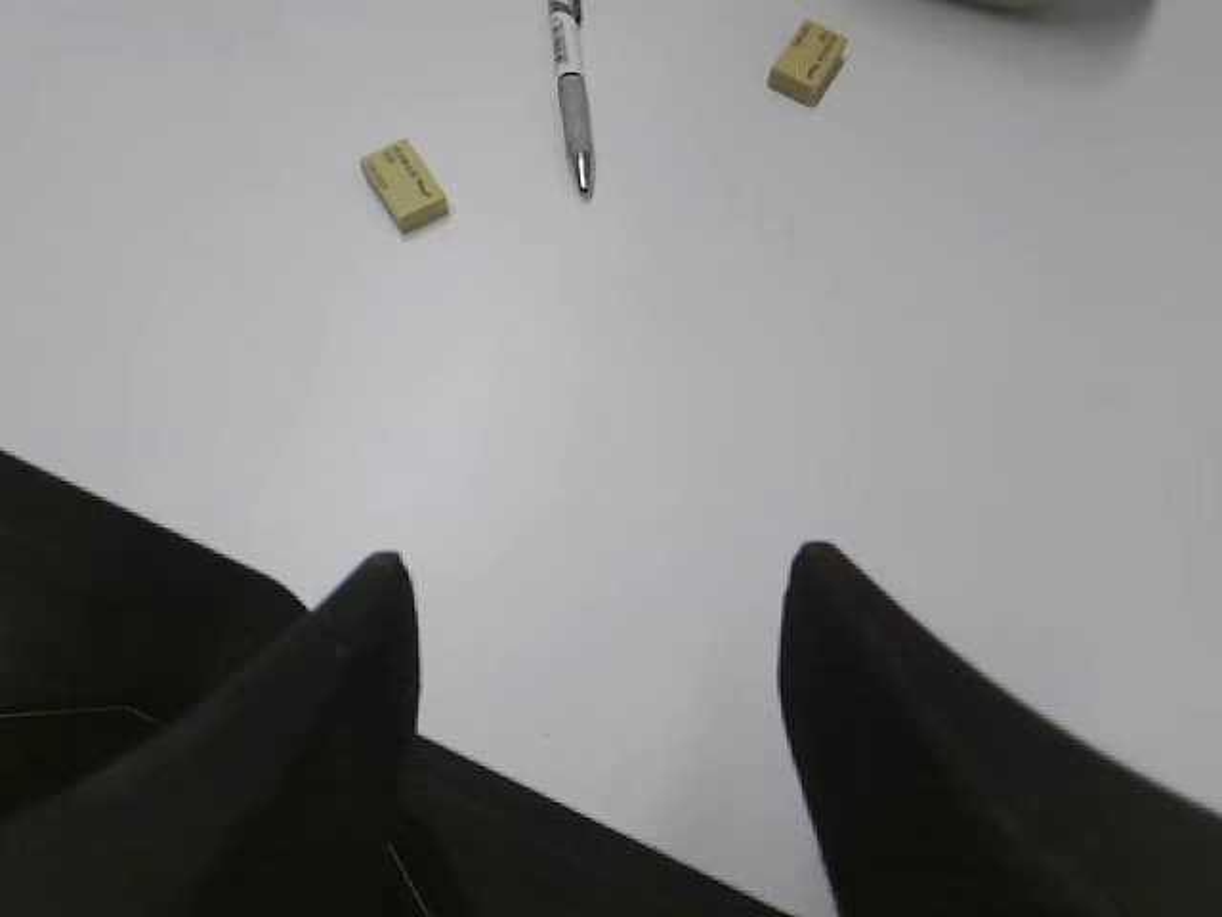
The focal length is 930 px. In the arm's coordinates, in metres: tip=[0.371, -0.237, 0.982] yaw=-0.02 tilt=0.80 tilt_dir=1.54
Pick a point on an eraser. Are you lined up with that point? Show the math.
Eraser: pixel (413, 199)
Where the gripper would land if lowered straight down: (584, 725)
Offset right in the image: about -0.066 m
Offset up in the image: about 0.192 m
Image right, in the arm's axes = (cos(yaw), sin(yaw)) = (cos(-0.02), sin(-0.02)) = (1.000, -0.020)
Image up, in the arm's axes = (-sin(yaw), cos(yaw)) = (0.020, 1.000)
Move = offset right * image right + offset up * image up = -0.066 * (1.000, -0.020) + 0.192 * (0.020, 1.000) = (-0.062, 0.193) m
New position = tip + move = (0.371, -0.237) + (-0.062, 0.193) = (0.309, -0.044) m
Distance to move = sqrt((-0.062)^2 + 0.193^2) = 0.203 m
Lined up (within 0.02 m)? 0.203 >= 0.02, so no
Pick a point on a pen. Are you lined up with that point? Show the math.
Pen: pixel (566, 39)
Where the gripper would land if lowered straight down: (584, 725)
Offset right in the image: about -0.007 m
Offset up in the image: about 0.274 m
Image right, in the arm's axes = (cos(yaw), sin(yaw)) = (cos(-0.02), sin(-0.02)) = (1.000, -0.020)
Image up, in the arm's axes = (-sin(yaw), cos(yaw)) = (0.020, 1.000)
Move = offset right * image right + offset up * image up = -0.007 * (1.000, -0.020) + 0.274 * (0.020, 1.000) = (-0.002, 0.274) m
New position = tip + move = (0.371, -0.237) + (-0.002, 0.274) = (0.369, 0.037) m
Distance to move = sqrt((-0.002)^2 + 0.274^2) = 0.274 m
Lined up (within 0.02 m)? 0.274 >= 0.02, so no
